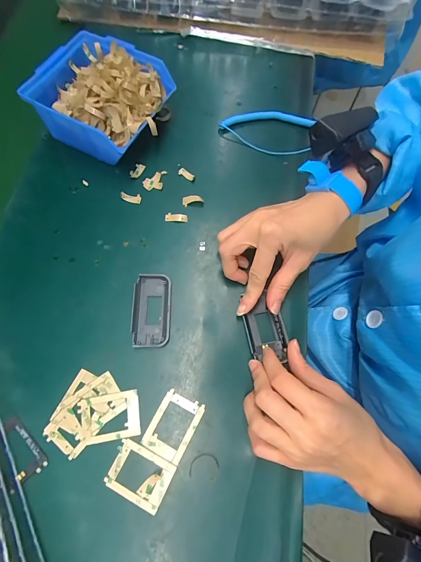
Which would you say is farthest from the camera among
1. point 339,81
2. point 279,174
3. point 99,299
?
point 339,81

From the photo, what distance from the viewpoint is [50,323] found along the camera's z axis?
29.8 centimetres

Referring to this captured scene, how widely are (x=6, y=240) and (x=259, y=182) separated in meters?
0.304

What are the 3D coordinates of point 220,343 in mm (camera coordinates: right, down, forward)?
(10, 63, 296)

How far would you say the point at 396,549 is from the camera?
0.203 meters

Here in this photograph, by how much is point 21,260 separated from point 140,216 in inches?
5.47

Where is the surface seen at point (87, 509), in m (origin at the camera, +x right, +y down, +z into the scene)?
(-0.105, 0.195, 0.248)

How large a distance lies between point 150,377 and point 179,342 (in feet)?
0.142

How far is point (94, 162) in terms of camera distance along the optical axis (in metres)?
0.369

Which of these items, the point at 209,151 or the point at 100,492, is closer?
the point at 100,492

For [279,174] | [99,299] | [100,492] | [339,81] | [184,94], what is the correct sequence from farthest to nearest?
[339,81] → [184,94] → [279,174] → [99,299] → [100,492]

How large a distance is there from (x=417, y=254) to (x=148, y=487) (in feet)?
0.991

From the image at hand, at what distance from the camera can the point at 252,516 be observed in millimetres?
246

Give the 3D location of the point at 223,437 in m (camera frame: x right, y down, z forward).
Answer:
(0.012, 0.144, 0.269)

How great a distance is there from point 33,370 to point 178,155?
29.3 centimetres

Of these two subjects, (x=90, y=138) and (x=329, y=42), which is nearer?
(x=90, y=138)

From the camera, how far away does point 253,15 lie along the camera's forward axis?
0.426 meters

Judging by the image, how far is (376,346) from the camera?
0.930 ft

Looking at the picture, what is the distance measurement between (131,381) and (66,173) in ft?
0.875

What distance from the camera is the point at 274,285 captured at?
0.956ft

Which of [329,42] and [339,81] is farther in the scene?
[339,81]

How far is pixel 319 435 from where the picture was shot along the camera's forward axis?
0.737 feet

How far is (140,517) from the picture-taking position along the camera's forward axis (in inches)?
9.74
